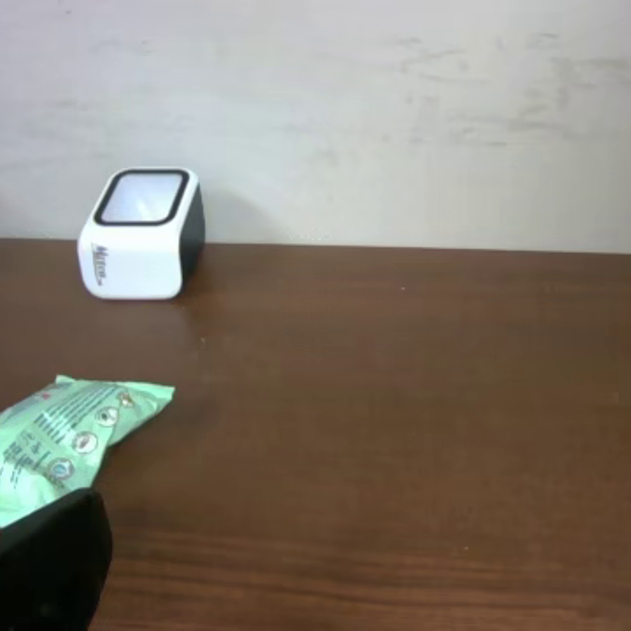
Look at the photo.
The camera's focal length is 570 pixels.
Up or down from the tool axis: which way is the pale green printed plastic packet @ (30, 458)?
down
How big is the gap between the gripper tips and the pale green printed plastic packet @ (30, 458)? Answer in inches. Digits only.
9.6
